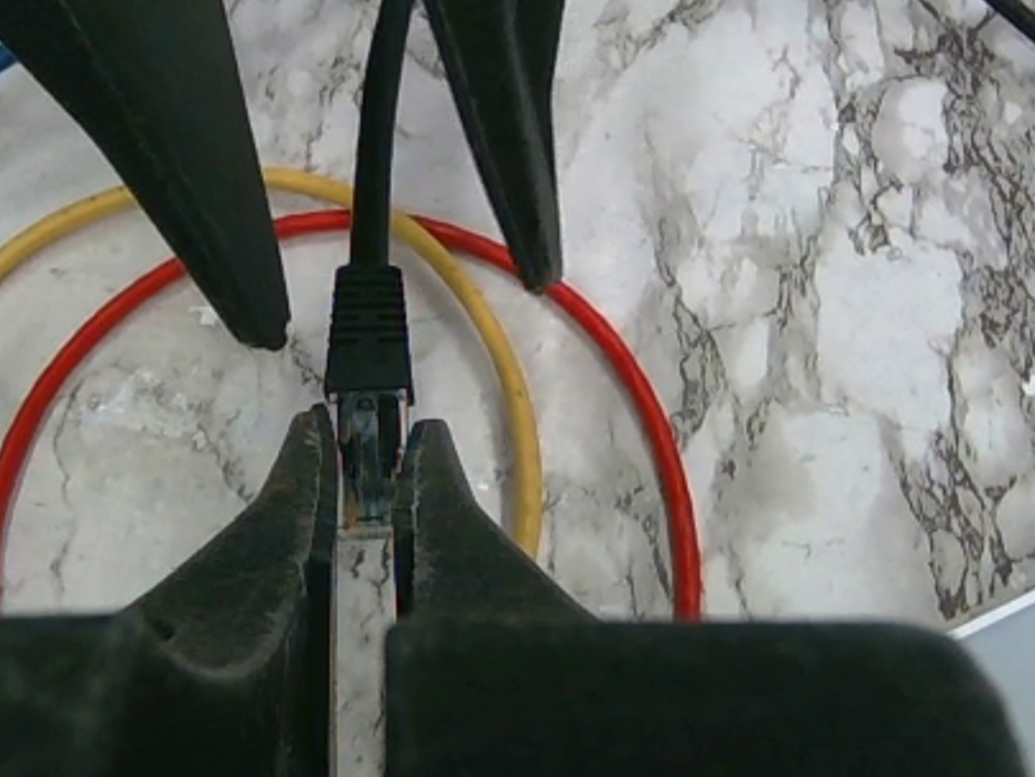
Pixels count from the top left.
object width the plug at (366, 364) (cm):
1.2
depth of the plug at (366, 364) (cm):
15.0
